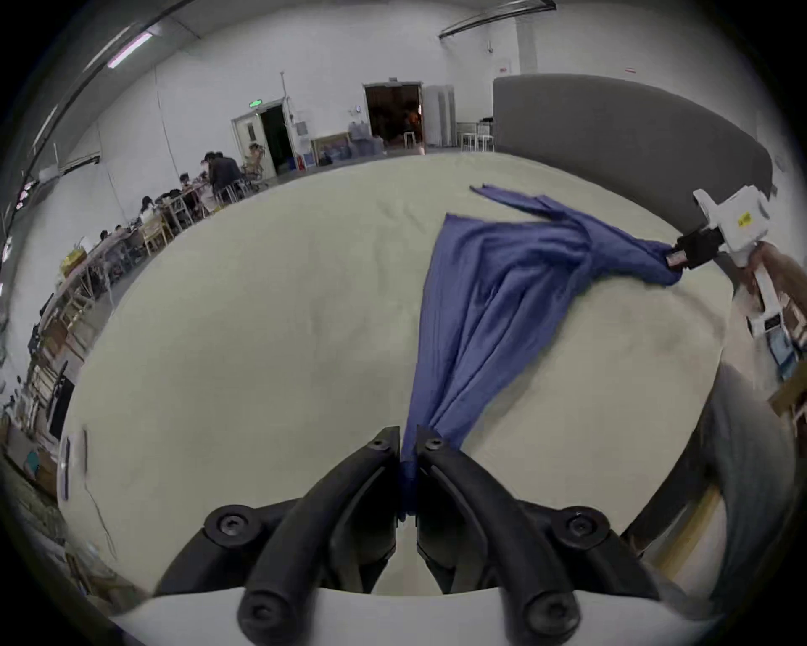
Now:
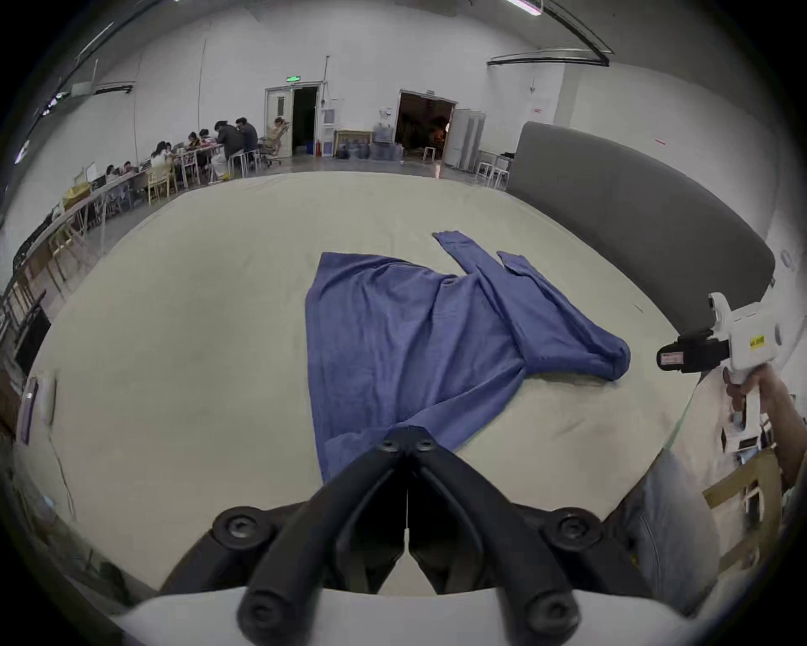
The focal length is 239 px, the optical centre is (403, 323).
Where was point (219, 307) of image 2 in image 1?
[236, 313]
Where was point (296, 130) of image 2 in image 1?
[274, 151]
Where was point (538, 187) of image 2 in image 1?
[526, 138]
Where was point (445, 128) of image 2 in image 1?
[418, 110]
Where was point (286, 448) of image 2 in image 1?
[333, 434]
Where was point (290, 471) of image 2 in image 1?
[341, 459]
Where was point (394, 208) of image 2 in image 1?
[391, 187]
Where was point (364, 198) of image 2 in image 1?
[358, 186]
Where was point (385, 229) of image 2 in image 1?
[388, 205]
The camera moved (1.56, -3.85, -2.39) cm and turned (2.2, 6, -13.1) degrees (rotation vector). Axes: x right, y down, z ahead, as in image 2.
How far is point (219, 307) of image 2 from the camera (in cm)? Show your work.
Same point in image 1: (236, 313)
Lens distortion: too large to triangulate
Estimated depth ≈ 29.5 cm
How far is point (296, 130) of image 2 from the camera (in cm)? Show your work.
Same point in image 1: (274, 151)
Lens distortion: too large to triangulate
Estimated depth ≈ 463.9 cm
